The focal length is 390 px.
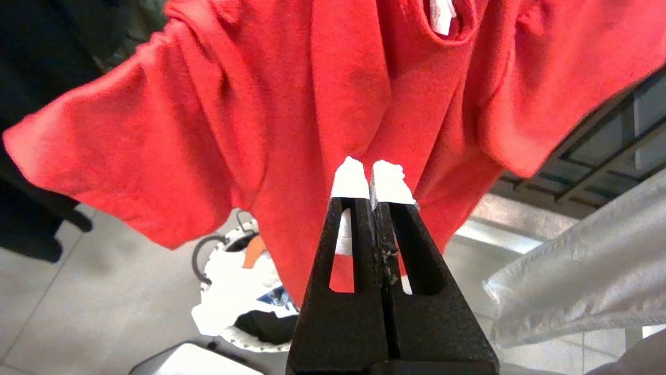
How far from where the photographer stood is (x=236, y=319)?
995 millimetres

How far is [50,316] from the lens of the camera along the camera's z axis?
4.035 ft

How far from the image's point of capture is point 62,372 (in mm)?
1165

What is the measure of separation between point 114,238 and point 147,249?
5.11 inches

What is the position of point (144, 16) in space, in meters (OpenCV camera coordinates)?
(-0.505, -0.456, 1.038)

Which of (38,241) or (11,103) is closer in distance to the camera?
(11,103)

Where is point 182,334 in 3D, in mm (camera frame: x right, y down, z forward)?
(-477, 465, 1228)

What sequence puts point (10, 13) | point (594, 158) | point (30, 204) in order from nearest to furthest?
point (10, 13), point (30, 204), point (594, 158)

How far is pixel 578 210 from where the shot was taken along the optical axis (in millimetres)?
1137

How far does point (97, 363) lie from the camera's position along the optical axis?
3.869 feet

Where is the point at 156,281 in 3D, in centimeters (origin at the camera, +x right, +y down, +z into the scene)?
(-58.8, 31.2, 129.7)

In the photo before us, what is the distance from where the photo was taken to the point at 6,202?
69.9 cm

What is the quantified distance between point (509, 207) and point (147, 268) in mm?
1181

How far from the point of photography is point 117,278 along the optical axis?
1.294 m

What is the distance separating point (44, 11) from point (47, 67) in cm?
7.7

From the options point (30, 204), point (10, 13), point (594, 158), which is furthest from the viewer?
point (594, 158)

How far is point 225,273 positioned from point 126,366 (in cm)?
50.7

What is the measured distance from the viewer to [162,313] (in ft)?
4.113

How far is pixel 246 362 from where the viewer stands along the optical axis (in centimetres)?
101.0

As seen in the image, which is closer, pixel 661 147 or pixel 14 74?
pixel 14 74

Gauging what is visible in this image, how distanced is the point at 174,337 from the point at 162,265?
0.802 ft

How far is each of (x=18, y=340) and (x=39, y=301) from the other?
0.118 m
